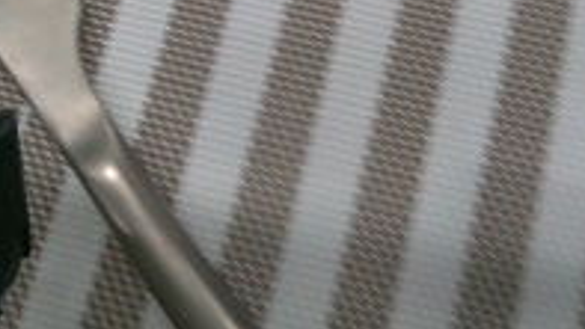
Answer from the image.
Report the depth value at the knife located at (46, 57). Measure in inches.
5.1
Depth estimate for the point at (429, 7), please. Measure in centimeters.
13.1
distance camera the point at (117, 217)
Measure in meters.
0.127
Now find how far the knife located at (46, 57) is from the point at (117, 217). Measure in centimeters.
3.6
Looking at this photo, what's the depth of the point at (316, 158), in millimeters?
128
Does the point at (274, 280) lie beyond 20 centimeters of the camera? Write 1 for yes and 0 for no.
0
